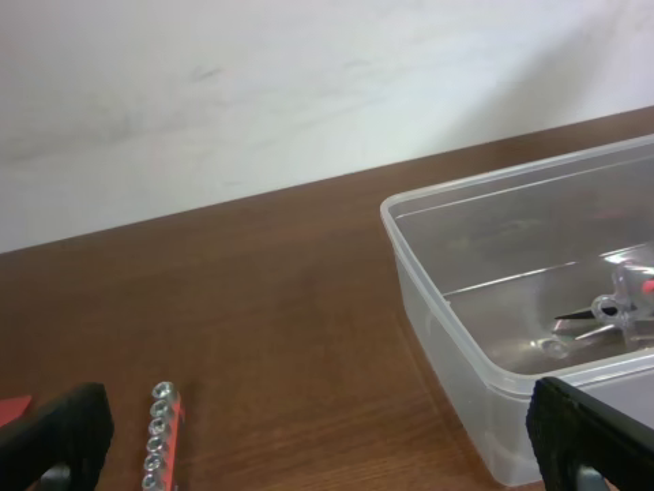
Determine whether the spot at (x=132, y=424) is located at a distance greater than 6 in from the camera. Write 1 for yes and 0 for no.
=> 1
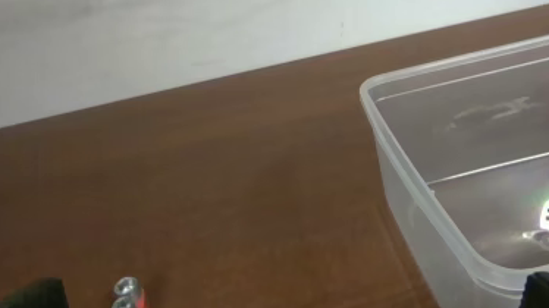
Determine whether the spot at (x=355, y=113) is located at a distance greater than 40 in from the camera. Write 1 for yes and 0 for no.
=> 0
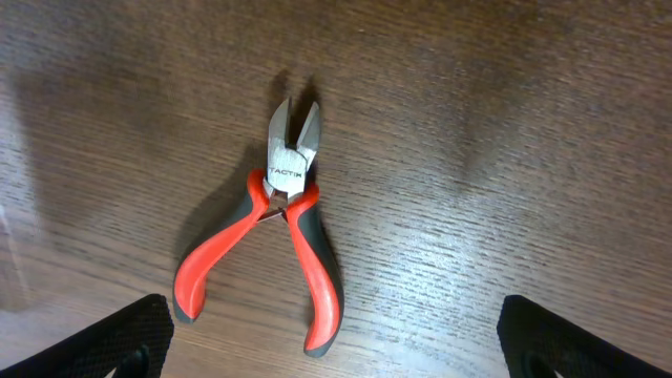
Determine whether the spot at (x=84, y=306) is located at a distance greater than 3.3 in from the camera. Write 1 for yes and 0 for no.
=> 1
